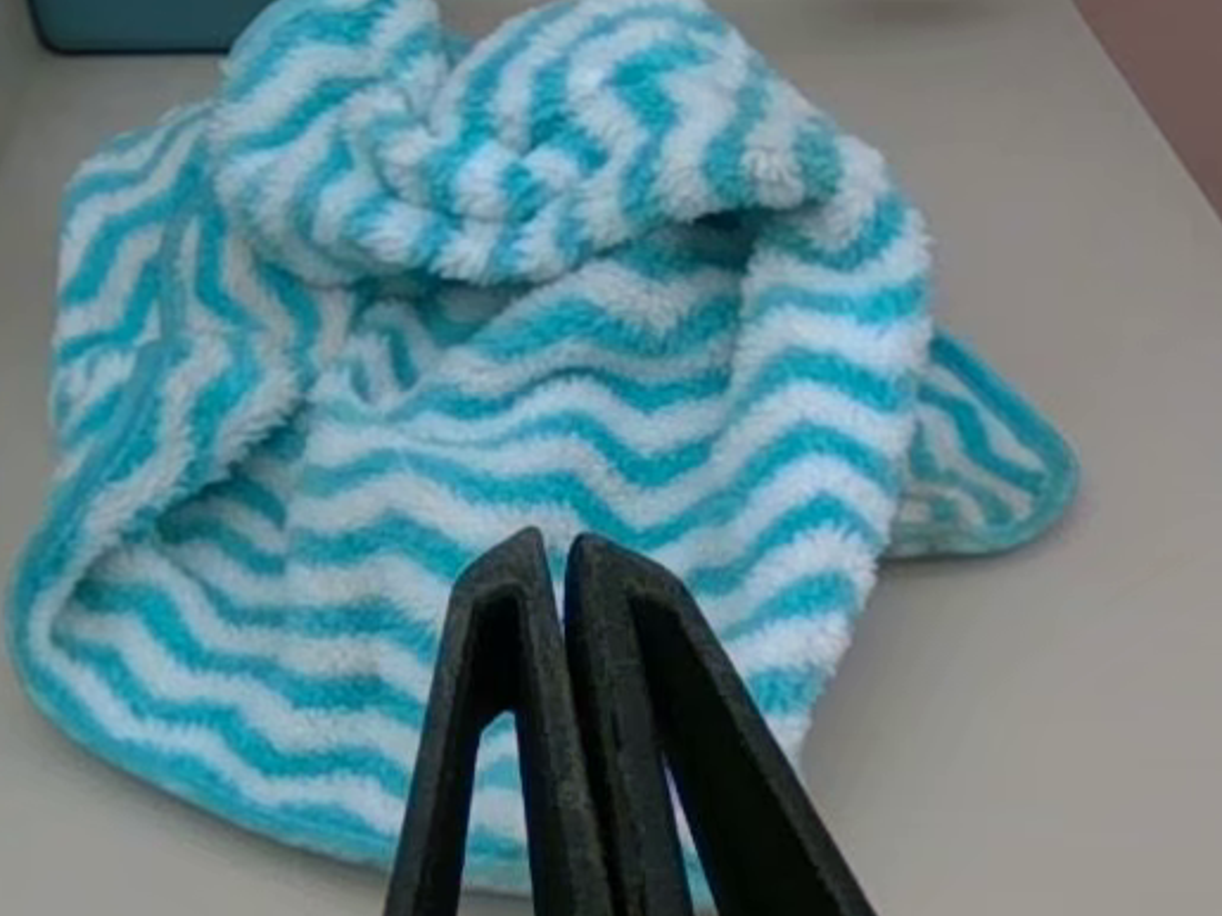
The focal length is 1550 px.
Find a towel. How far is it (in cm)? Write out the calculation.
Location: (504, 357)
Endpoints: (102, 758), (824, 114)
Apparent span = sqrt((824 - 102)**2 + (758 - 114)**2) = 967 px
Physical span ~ 19.1 cm
Depth = focal length * physical span / apparent span = 1550 * 19.1 / 967 = 30.6 cm
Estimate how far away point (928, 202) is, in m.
0.433
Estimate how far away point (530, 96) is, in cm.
31.8
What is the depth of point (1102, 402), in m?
0.377
